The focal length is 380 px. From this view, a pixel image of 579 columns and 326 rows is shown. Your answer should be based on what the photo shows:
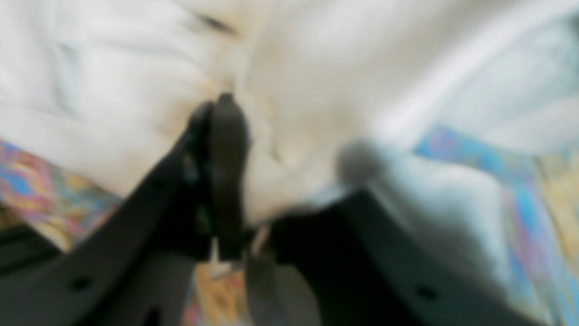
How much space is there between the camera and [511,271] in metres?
0.171

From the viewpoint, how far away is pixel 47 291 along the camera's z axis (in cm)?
5.3

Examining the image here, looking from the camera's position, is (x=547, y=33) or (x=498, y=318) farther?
(x=547, y=33)

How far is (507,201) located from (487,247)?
20 millimetres

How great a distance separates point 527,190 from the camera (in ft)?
0.533

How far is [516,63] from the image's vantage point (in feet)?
0.483

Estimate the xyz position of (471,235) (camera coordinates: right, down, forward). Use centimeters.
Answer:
(7.3, 2.9, 16.3)

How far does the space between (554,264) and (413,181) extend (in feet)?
0.242

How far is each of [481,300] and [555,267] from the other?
0.147 meters

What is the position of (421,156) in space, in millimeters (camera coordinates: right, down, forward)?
(53, -3, 162)

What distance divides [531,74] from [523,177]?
0.131 feet

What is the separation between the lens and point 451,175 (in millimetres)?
161

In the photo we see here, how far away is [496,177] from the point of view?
16.0cm

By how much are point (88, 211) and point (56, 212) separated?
1.18 inches

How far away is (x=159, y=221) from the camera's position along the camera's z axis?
0.074 metres

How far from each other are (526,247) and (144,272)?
16.7 centimetres

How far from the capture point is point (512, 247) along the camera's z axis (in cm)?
16.8

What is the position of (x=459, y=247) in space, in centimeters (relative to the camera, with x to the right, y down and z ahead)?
(6.9, 3.5, 16.5)

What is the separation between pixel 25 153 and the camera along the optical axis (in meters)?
0.235

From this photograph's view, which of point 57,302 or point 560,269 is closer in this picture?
point 57,302
